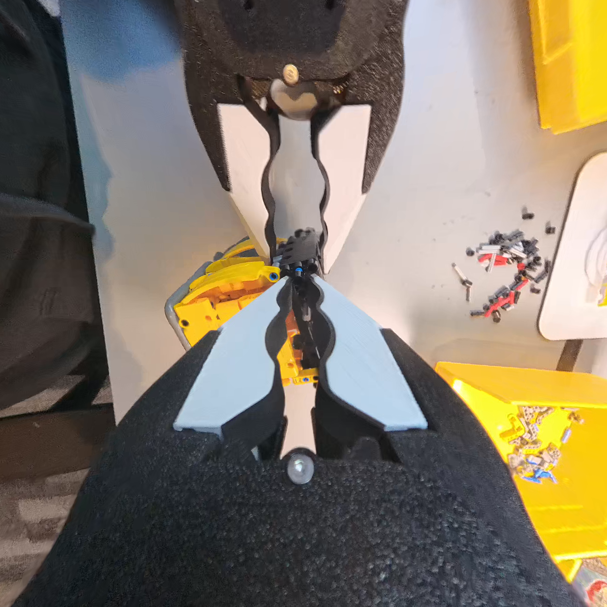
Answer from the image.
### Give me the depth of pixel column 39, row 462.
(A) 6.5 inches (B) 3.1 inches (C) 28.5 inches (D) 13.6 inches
(D) 13.6 inches

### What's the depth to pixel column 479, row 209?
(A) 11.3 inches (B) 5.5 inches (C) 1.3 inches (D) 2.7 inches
(A) 11.3 inches

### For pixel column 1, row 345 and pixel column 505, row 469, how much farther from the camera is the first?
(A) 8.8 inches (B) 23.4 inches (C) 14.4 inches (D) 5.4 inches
(D) 5.4 inches

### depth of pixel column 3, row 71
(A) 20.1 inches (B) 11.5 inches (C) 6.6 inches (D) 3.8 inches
(C) 6.6 inches

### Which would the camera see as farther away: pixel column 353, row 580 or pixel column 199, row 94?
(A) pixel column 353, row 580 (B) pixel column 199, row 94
(B) pixel column 199, row 94

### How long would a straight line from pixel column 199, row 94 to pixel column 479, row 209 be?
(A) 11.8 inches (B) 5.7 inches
(A) 11.8 inches

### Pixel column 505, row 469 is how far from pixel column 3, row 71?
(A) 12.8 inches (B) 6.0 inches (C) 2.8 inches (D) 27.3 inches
(A) 12.8 inches

